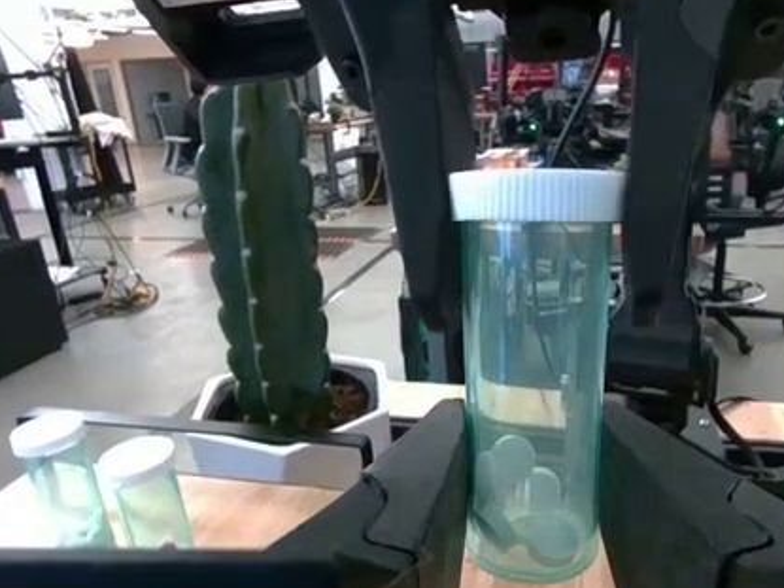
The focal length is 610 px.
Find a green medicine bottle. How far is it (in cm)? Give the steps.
Position in the image: (533, 375)
Edge pixels: (535, 171), (535, 583)
Span in pixels = 583 - 171 = 412 px
Physical span ≈ 6.2 cm
Distance from the camera = focal length * physical span / span in pixels = 610 * 6.2 / 412 = 9.2 cm
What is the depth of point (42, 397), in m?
2.532
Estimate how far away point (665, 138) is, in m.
0.102
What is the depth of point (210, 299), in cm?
362.0
